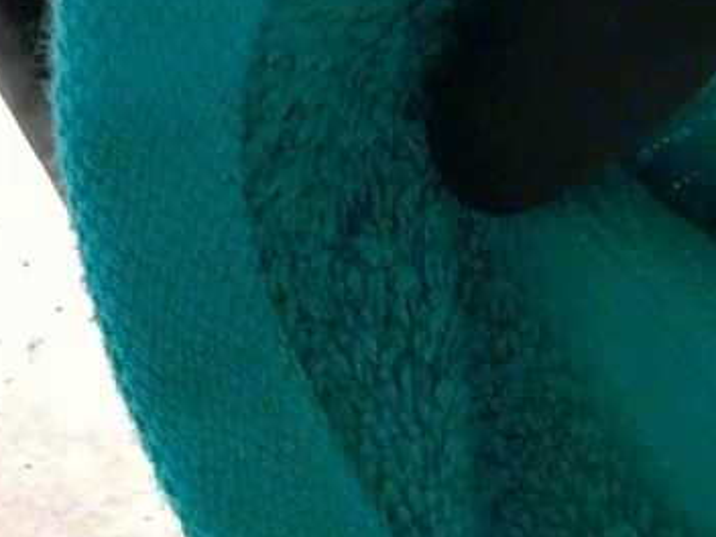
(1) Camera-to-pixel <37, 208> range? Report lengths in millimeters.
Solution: 784 mm
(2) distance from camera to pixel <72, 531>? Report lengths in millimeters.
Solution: 681 mm
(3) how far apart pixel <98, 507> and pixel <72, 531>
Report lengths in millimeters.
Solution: 28 mm
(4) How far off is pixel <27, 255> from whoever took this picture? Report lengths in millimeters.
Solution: 765 mm
